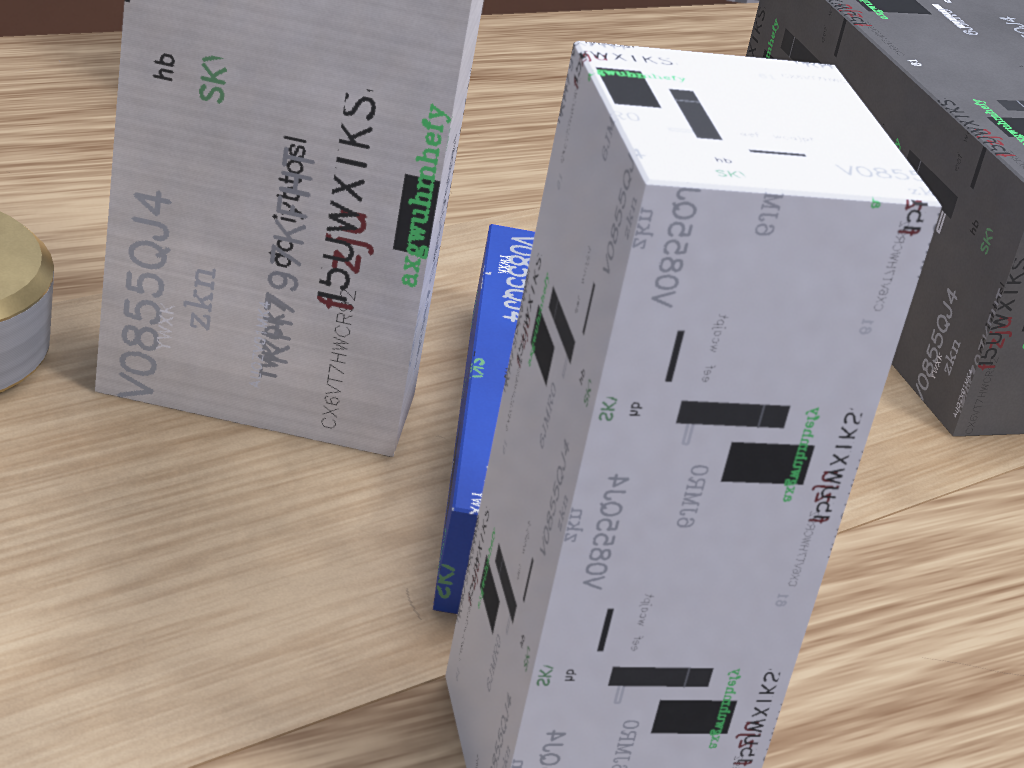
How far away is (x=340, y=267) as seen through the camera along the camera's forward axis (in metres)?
0.602

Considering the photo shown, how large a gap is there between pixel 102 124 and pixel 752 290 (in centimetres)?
45.4

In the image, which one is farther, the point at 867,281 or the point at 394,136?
the point at 394,136

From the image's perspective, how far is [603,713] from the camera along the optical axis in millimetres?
471

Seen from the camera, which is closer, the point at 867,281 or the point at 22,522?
the point at 867,281

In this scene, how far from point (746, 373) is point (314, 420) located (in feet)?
0.774

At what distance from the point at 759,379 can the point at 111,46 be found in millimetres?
520

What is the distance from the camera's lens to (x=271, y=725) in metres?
0.521

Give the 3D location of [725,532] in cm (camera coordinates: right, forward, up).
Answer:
(4.8, 44.8, -3.3)

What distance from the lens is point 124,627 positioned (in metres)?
0.543

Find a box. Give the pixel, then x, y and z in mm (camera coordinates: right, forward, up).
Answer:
(681, 409), at (36, 427, -5)

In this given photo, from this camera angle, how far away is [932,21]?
30.82 inches

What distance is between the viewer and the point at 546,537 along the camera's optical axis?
45.4 centimetres

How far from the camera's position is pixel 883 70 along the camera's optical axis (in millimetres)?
745

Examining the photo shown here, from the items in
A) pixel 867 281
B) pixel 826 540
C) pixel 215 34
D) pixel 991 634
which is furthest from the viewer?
pixel 991 634

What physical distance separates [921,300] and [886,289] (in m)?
0.313

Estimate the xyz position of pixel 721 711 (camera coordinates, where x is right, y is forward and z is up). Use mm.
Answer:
(50, 478, -79)

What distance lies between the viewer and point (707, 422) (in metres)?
0.430
